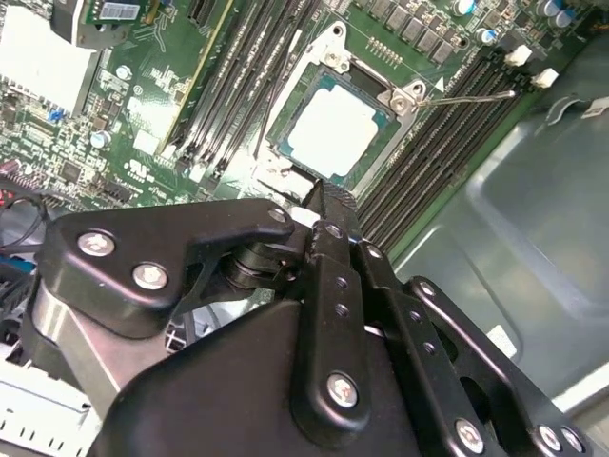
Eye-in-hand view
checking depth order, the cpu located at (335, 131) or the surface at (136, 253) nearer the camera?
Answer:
The surface at (136, 253)
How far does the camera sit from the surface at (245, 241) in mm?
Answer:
105 millimetres
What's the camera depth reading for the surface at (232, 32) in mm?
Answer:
205 millimetres
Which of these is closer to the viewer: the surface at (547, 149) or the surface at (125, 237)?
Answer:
The surface at (125, 237)
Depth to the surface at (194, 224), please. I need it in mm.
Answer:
93 millimetres
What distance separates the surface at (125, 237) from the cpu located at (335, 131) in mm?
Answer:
169 millimetres
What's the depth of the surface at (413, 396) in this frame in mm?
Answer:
77 millimetres
